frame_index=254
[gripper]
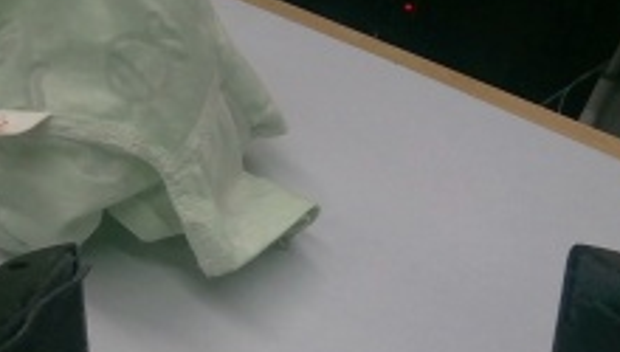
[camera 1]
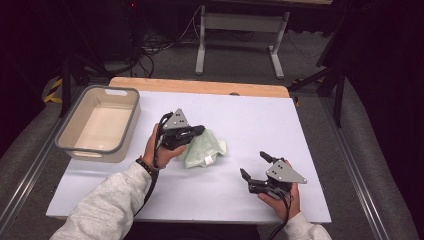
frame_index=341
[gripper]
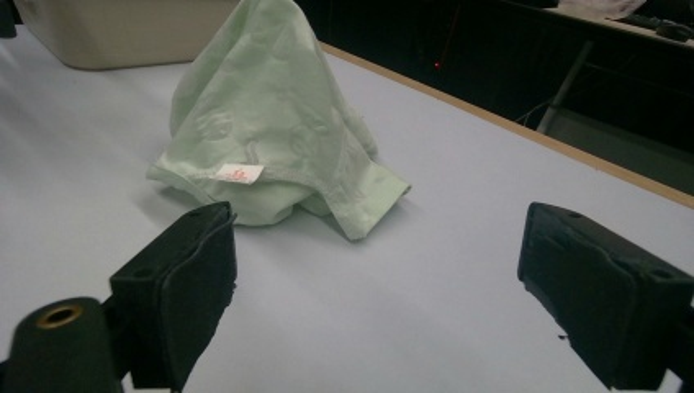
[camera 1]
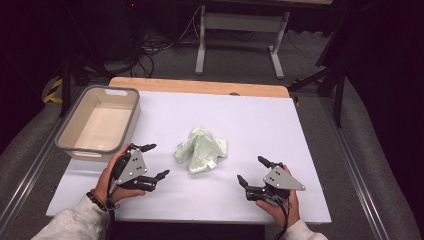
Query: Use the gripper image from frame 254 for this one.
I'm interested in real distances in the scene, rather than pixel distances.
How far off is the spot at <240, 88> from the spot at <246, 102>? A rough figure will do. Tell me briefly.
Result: Best guess: 7 mm.
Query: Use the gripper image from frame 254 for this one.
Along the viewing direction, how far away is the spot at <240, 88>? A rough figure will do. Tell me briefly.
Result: 260 mm or so.
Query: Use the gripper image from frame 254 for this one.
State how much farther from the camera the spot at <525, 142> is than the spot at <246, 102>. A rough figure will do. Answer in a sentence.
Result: That's about 137 mm.
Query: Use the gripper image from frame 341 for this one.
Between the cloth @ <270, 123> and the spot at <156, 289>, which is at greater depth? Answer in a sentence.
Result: The cloth @ <270, 123>, it's more distant.
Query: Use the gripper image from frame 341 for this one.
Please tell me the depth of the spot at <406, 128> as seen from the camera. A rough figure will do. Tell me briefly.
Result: Estimated at 379 mm.
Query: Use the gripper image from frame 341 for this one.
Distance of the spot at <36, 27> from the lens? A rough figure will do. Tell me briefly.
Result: Depth: 371 mm.
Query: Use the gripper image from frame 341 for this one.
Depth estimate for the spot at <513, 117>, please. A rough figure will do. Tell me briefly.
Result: Around 1699 mm.
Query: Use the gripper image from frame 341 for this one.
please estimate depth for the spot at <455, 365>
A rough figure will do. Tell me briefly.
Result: 169 mm, roughly.
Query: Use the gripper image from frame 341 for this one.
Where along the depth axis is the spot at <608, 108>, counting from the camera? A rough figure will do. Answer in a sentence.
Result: The camera is 1429 mm from the spot at <608, 108>.
